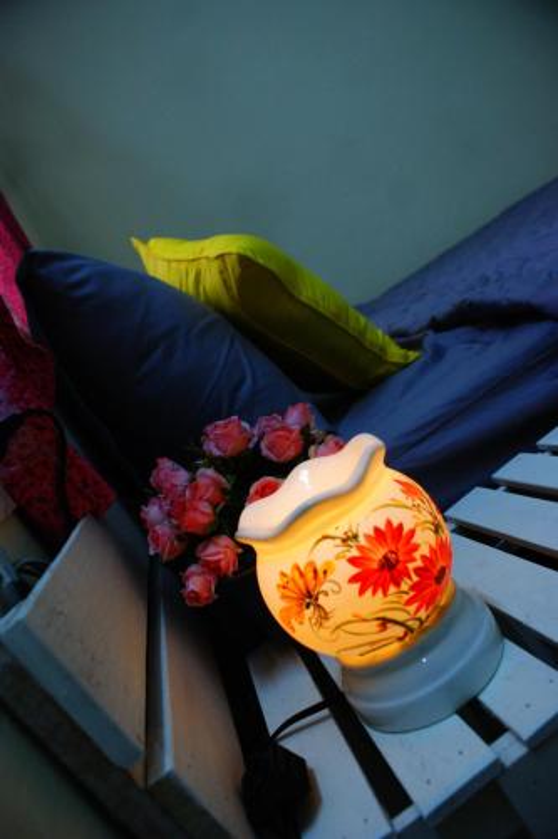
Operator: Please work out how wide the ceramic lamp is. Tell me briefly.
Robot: 0.125 m wide.
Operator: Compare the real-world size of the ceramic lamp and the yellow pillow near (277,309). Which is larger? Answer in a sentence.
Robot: I'd go with the yellow pillow.
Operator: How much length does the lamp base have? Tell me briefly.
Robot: Somewhere around 0.112 m.
